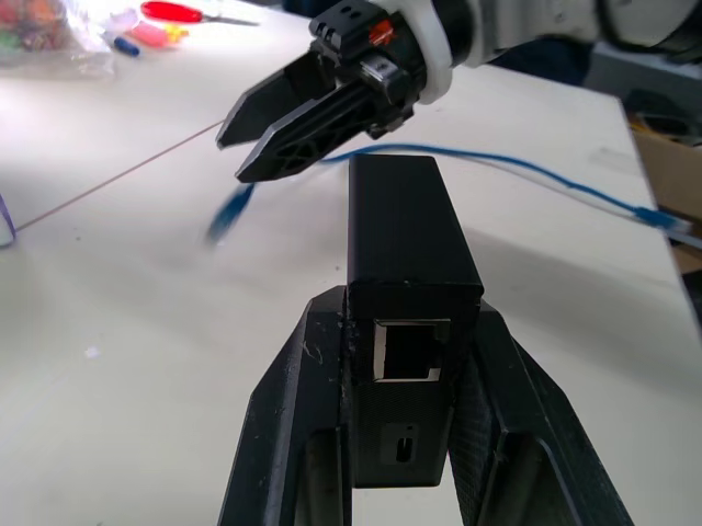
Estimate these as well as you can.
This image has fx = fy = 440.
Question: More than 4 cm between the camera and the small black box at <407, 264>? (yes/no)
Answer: yes

